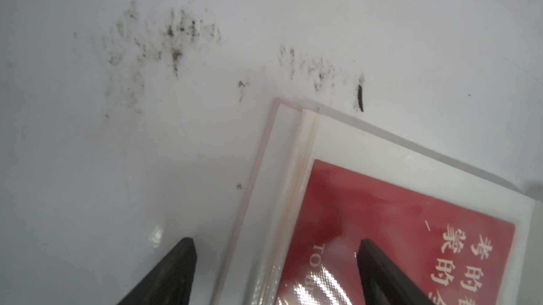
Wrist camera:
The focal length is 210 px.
[request] From the tips of the fingers, how far is it to the red card (inches)? Number only.
[reply] 4.0
